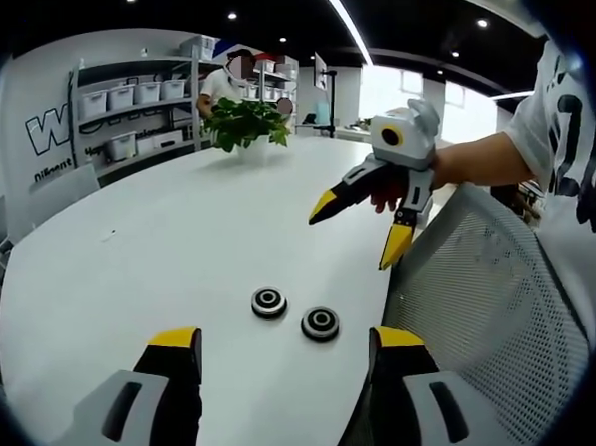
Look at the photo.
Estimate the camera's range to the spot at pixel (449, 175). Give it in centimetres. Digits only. 24.1
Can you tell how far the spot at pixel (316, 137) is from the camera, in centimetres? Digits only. 183.9
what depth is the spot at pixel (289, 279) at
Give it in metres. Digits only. 0.302
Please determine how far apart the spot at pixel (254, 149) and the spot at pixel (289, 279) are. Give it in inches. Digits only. 27.8
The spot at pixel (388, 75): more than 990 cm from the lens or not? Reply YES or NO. NO
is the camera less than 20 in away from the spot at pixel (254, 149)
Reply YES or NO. NO
